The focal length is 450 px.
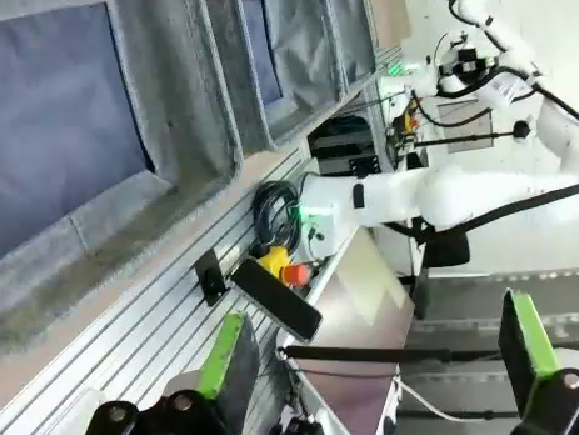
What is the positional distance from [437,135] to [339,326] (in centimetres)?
200.6

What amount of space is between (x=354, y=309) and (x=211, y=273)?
49.9 centimetres

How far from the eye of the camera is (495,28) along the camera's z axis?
1649mm

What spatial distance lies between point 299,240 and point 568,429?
36.03 inches

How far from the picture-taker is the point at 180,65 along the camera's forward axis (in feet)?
1.244

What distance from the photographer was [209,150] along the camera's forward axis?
0.407 m

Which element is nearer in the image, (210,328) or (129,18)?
(129,18)

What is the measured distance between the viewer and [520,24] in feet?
9.571

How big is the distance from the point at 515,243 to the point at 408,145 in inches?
83.16

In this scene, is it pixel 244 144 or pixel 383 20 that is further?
pixel 383 20

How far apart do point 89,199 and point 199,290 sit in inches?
15.22

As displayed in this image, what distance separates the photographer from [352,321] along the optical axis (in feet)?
3.561

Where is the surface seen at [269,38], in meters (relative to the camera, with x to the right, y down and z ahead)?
(-0.031, -0.271, 0.649)

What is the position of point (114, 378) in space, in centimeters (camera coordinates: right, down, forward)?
(-22.2, 20.6, 52.4)

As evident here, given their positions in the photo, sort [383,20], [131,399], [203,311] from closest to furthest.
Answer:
1. [131,399]
2. [203,311]
3. [383,20]

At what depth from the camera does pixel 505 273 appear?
151.17 inches

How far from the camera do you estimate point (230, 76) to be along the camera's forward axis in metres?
0.438

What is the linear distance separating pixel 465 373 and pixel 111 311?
2.845 m

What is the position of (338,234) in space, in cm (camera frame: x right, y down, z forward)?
(11.3, 4.0, 105.1)

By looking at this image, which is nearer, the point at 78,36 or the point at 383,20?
the point at 78,36

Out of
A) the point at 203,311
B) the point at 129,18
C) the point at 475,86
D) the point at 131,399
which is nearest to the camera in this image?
the point at 129,18

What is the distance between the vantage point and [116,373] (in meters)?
0.529

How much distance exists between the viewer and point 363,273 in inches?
47.70
